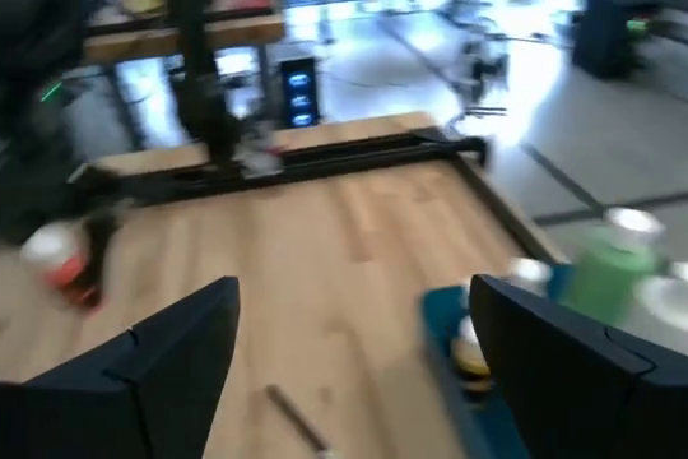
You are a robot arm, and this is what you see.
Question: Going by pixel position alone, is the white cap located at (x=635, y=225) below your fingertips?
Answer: No.

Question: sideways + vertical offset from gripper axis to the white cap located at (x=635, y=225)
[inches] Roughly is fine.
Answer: Right by 9 inches / down by 2 inches.

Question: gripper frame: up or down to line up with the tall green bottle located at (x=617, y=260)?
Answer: Down.

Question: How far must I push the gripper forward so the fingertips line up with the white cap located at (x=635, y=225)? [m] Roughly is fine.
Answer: 0.19 meters.

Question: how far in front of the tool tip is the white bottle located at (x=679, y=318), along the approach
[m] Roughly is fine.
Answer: 0.14 meters.

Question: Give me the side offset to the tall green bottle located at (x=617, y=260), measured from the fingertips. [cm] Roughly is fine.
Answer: Right by 21 centimeters.

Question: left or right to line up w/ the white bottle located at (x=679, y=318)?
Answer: Right.

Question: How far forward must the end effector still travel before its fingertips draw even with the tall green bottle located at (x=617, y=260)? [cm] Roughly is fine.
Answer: 19 centimeters.

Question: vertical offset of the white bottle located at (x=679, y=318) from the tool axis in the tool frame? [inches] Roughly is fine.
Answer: Down by 4 inches.

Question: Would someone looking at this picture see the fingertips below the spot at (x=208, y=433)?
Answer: No.

